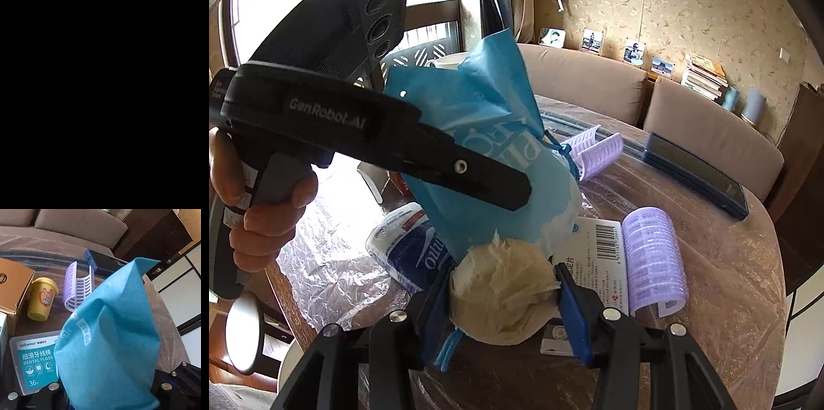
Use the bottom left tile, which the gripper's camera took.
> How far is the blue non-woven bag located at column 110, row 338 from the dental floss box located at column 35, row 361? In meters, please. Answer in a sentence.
The blue non-woven bag located at column 110, row 338 and the dental floss box located at column 35, row 361 are 0.078 m apart.
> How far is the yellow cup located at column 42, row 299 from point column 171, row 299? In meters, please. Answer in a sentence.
The yellow cup located at column 42, row 299 and point column 171, row 299 are 1.107 m apart.
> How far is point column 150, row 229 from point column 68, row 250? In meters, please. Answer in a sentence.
Point column 150, row 229 and point column 68, row 250 are 1.390 m apart.
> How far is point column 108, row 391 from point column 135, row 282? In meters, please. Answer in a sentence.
Point column 108, row 391 and point column 135, row 282 are 0.054 m apart.
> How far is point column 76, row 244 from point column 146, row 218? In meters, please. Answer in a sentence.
Point column 76, row 244 and point column 146, row 218 are 0.850 m apart.
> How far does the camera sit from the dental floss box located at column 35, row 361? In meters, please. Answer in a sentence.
The dental floss box located at column 35, row 361 lies at roughly 0.103 m from the camera.
